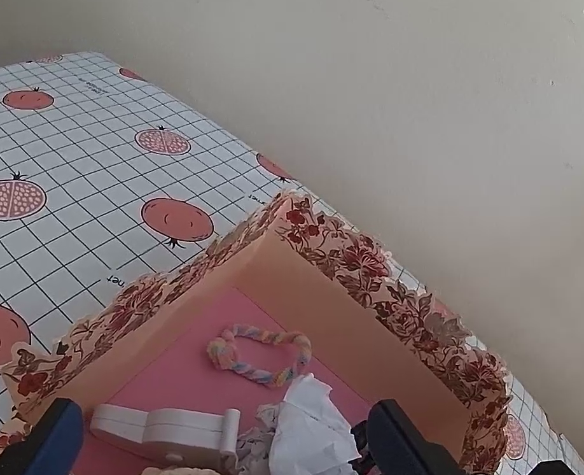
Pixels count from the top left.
Operator: Give me the direct distance from the surface at (93, 353) to the surface at (475, 390).
Robot: 26.8 centimeters
Operator: How far is the surface at (301, 203) from the surface at (495, 170)?
Robot: 33.5 centimeters
Operator: From the camera's point of view, is the surface at (301, 203) more than 50 centimeters away? Return a boolean.
Robot: false
